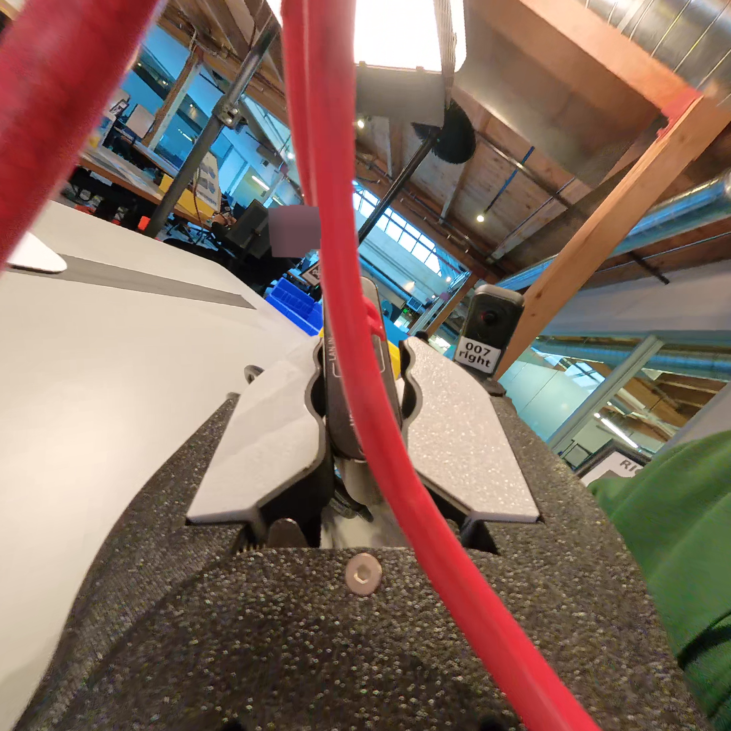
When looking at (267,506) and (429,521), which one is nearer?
(429,521)

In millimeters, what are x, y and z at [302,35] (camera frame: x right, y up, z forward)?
(-8, 42, 39)

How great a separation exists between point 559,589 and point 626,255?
15.081 feet

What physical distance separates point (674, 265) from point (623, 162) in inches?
55.23

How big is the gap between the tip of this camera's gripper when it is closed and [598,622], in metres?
0.114

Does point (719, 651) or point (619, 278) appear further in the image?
point (619, 278)

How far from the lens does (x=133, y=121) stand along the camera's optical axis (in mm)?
3974

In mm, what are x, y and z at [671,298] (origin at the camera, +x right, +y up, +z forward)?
(2795, 611, 2805)

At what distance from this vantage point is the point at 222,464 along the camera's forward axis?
0.072 meters

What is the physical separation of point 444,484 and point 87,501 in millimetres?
153

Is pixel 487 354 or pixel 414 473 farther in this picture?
pixel 487 354

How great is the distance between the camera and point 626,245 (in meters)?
2.354

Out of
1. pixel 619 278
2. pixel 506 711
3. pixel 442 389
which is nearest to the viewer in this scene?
pixel 506 711

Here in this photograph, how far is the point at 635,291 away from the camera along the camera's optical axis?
336.2 cm

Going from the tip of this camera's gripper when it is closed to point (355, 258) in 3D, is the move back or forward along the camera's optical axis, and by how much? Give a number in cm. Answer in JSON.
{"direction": "back", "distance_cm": 9.7}

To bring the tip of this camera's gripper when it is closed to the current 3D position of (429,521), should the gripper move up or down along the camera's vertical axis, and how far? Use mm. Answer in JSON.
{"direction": "down", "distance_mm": 32}

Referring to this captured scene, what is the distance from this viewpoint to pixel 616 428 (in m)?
4.720

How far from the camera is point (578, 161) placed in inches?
72.24

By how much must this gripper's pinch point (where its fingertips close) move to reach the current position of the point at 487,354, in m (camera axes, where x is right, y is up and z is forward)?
(0.118, 0.001, 0.152)

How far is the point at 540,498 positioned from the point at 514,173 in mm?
4776

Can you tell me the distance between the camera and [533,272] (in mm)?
3903

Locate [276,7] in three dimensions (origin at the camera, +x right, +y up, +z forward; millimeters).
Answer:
(-133, 537, 460)

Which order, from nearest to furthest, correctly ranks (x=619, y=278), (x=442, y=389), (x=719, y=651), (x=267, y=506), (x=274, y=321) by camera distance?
(x=267, y=506), (x=442, y=389), (x=719, y=651), (x=274, y=321), (x=619, y=278)

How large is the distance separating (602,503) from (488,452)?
41.7 cm

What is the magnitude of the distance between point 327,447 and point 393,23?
0.685 m

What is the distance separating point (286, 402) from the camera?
0.091 m

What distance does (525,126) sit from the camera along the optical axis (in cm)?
188.0
